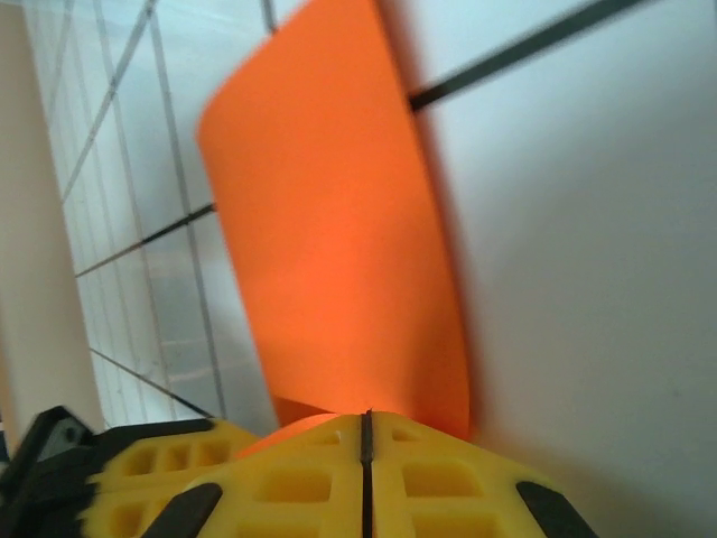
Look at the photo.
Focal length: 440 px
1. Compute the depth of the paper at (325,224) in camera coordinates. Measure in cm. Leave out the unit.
11.9
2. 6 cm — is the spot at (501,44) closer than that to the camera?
nope
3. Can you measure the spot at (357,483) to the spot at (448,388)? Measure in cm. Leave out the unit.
3.7
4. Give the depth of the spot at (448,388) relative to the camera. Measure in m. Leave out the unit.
0.095
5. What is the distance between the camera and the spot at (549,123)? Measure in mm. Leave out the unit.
70
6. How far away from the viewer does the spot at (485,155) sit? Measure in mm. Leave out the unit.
79
